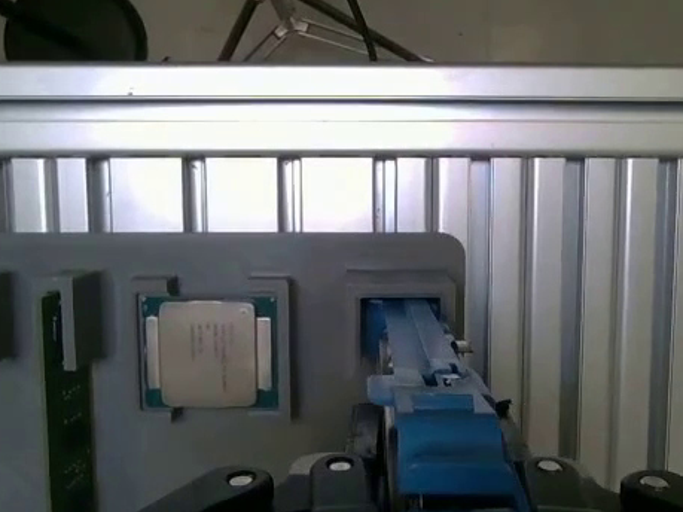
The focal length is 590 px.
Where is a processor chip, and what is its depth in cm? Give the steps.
Position in the image: (206, 335)
Endpoints: (205, 301), (205, 407)
Span in pixels = 407 - 301 = 106 px
Physical span ≈ 4.1 cm
Depth = focal length × physical span / span in pixels = 590 × 4.1 / 106 = 22.8 cm
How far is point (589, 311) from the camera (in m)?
0.25
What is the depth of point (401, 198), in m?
0.24
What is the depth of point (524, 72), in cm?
24.2
